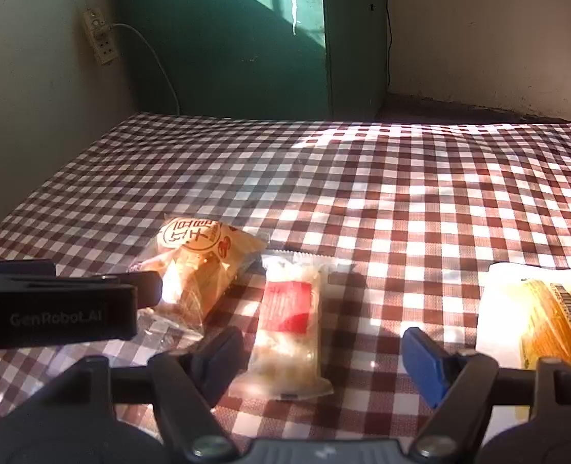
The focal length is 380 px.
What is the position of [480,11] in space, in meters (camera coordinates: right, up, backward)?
(0.721, 0.867, -1.154)

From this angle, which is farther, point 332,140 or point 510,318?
point 332,140

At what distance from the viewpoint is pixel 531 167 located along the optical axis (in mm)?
379

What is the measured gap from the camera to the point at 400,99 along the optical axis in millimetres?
1472

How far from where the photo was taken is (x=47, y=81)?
0.730m

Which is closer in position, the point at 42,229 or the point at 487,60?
the point at 42,229

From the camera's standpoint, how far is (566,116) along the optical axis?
125.5 centimetres

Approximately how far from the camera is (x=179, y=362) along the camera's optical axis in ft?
0.301

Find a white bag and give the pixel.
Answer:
[501,319]

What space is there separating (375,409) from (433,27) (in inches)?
58.72

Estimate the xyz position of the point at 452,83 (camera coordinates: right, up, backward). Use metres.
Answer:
(0.675, 0.623, -1.386)

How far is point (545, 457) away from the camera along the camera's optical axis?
43 mm

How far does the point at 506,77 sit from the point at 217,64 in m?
1.158

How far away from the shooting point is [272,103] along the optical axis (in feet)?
2.873

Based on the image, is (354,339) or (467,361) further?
(354,339)

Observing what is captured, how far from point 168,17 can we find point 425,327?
0.926 metres

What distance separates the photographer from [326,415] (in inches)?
7.89

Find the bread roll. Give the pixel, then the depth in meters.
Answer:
(199, 265), 0.263 meters

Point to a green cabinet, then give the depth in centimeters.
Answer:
(245, 14), 75.5 centimeters

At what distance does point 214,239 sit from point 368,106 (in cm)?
104.7
